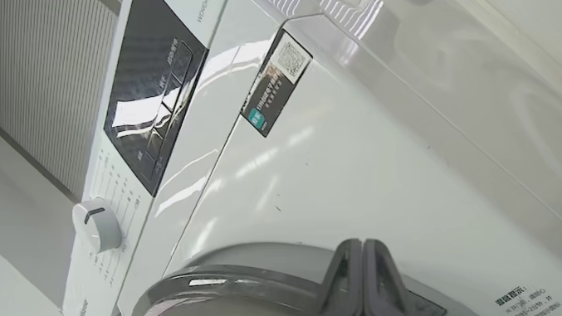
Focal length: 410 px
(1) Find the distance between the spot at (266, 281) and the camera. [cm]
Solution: 27.8 centimetres
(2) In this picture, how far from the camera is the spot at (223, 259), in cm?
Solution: 33.0 centimetres
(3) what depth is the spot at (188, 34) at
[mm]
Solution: 290 millimetres
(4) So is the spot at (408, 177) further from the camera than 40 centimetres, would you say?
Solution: nope
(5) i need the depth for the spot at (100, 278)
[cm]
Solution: 49.5 centimetres
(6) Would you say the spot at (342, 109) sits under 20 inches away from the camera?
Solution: yep
